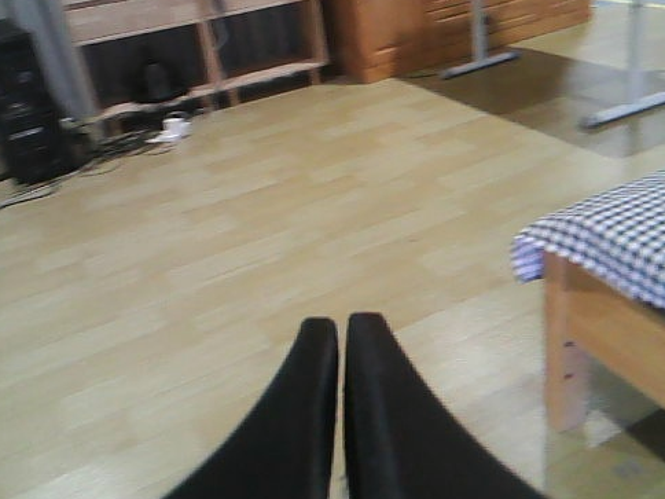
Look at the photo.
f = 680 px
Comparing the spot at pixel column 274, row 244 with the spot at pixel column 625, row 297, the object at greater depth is the spot at pixel column 274, row 244.
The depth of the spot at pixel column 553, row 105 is 2.9 m.
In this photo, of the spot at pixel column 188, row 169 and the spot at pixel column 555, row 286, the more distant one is the spot at pixel column 188, row 169.
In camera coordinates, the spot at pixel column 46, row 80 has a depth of 2.7 m.
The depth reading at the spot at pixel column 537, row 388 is 1.3 m.
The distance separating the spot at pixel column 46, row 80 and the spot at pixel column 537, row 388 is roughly 2.3 m.
